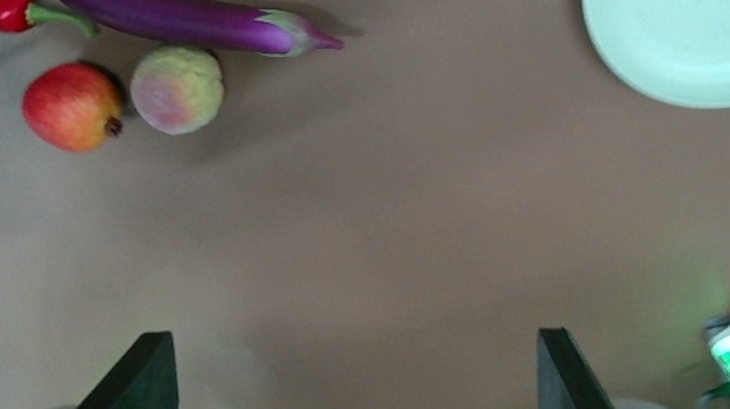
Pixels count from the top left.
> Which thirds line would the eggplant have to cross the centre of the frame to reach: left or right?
Right
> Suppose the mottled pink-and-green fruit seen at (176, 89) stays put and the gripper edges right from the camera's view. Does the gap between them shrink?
No
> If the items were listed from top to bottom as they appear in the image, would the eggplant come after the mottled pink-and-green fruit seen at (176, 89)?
No
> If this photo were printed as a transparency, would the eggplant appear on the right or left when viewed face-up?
Left
